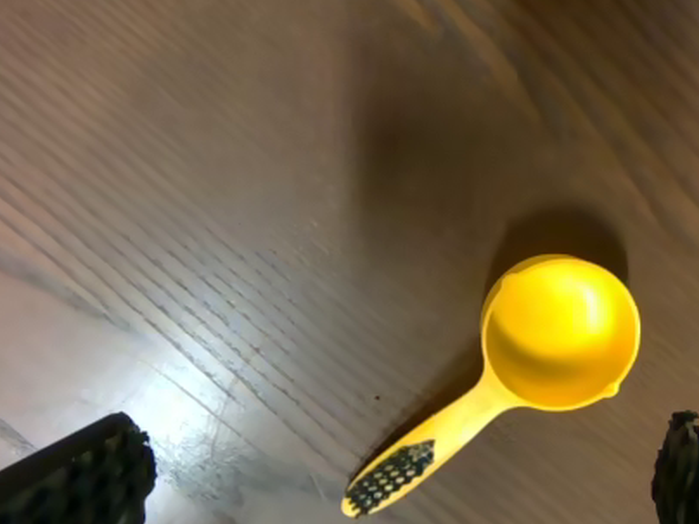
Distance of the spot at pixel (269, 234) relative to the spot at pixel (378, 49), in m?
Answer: 0.093 m
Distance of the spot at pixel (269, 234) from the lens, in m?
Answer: 0.248 m
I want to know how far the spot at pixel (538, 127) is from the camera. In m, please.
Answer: 0.246 m
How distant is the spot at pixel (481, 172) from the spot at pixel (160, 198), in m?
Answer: 0.139 m
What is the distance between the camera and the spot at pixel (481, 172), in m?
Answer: 0.247 m
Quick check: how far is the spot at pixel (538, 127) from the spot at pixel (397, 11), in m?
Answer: 0.081 m
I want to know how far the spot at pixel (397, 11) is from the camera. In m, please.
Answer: 0.241 m
